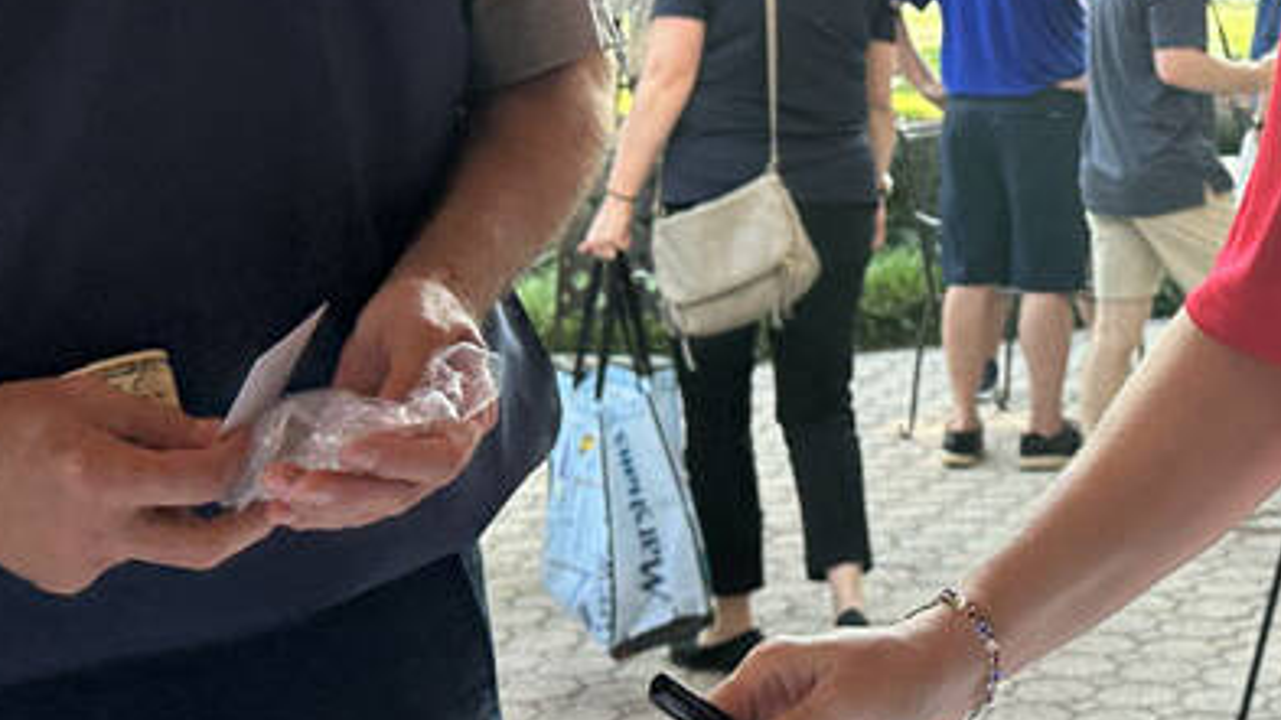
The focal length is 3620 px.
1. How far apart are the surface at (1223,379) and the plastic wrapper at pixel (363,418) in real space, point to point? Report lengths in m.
0.34
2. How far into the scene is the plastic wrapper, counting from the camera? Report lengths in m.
1.41
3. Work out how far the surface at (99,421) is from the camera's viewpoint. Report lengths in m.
1.40
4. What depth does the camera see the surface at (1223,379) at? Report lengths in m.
1.44
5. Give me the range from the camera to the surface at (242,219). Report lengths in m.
1.51
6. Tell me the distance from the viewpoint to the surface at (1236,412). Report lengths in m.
1.44
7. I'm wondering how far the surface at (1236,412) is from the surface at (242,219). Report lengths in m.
0.42
